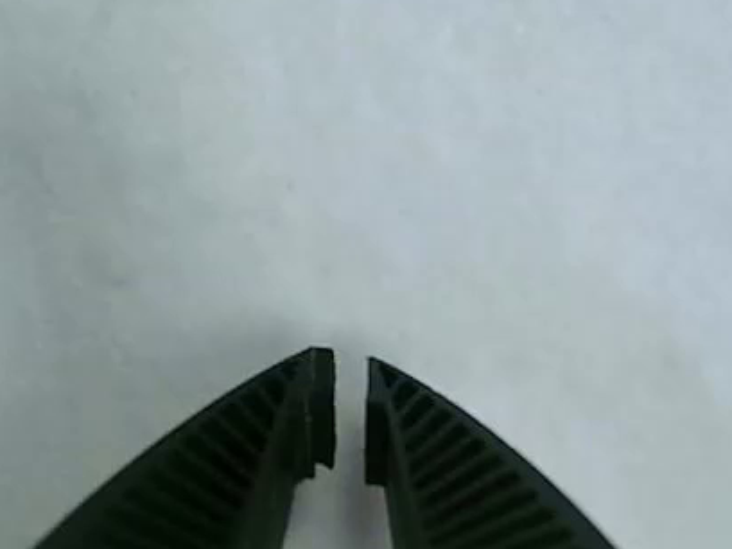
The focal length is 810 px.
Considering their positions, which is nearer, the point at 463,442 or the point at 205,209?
the point at 463,442

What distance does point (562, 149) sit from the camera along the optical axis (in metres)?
0.13

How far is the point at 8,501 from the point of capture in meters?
0.15

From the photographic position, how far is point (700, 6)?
12.8 cm

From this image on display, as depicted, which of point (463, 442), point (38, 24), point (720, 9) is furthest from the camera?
point (38, 24)

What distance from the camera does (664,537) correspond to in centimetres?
12.7

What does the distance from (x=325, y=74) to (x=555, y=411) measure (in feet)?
0.23

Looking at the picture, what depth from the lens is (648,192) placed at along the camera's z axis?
0.13 metres

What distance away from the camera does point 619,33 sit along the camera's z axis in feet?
0.43

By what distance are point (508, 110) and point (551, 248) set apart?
0.02m

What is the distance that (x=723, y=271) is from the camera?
12.8cm

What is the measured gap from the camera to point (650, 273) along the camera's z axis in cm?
12.9

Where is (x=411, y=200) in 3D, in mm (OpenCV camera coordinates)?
(8, -13, 136)

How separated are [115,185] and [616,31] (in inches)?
3.59

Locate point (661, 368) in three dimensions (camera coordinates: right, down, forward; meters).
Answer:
(0.047, 0.015, 0.129)

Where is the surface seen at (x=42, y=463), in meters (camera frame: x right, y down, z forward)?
(-0.057, 0.033, 0.146)

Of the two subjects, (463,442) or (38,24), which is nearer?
(463,442)

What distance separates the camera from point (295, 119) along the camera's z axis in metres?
0.14

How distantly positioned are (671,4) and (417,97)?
4.3 centimetres

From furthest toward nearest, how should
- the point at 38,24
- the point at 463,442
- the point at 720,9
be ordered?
the point at 38,24, the point at 720,9, the point at 463,442

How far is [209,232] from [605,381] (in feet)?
0.24

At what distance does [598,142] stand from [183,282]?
7.5 cm
